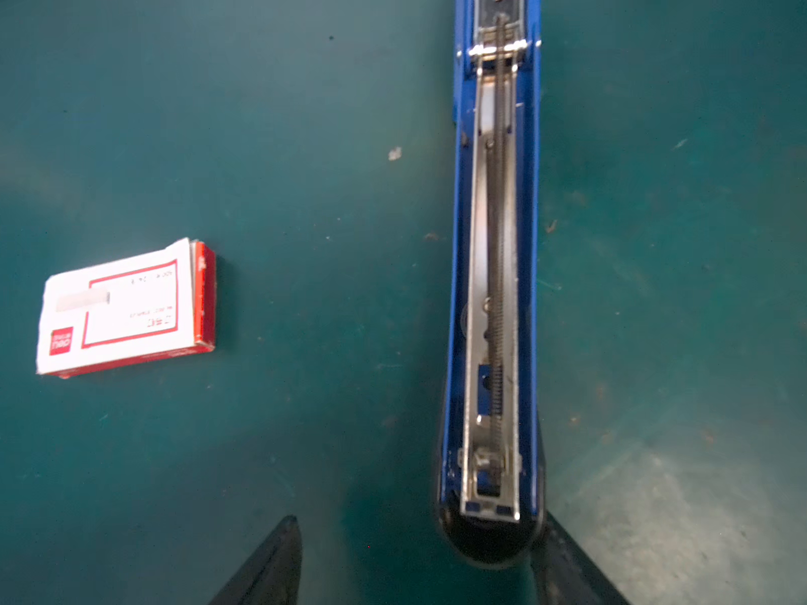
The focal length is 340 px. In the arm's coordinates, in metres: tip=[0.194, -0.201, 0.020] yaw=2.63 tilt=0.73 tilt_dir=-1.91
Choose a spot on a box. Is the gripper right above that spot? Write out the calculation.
Box: at (127, 311)
Spot straight below the gripper: (416, 507)
Offset right in the picture ≈ -0.106 m
Offset up in the picture ≈ 0.062 m
Picture right, in the arm's axes = (cos(yaw), sin(yaw)) = (cos(2.63), sin(2.63)) = (-0.872, 0.490)
Picture up, in the arm's axes = (-sin(yaw), cos(yaw)) = (-0.490, -0.872)
Move = offset right × picture right + offset up × picture up = -0.106 × (-0.872, 0.490) + 0.062 × (-0.490, -0.872) = (0.062, -0.106) m
Target = tip + move = (0.194, -0.201) + (0.062, -0.106) = (0.256, -0.307) m
Distance to move = √(0.062² + (-0.106)²) = 0.123 m
Lined up (within 0.02 m)? 0.123 ≥ 0.02, so no
